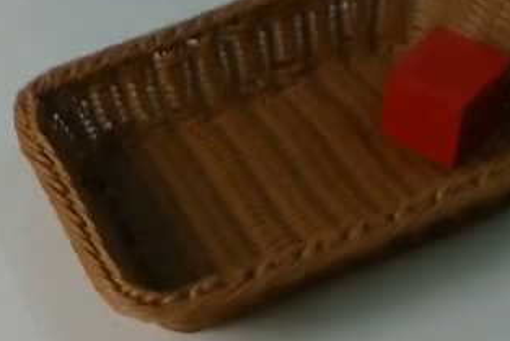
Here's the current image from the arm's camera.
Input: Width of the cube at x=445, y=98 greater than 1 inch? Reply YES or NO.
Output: YES
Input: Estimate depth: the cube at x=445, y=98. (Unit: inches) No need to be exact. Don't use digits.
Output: Twenty-two inches
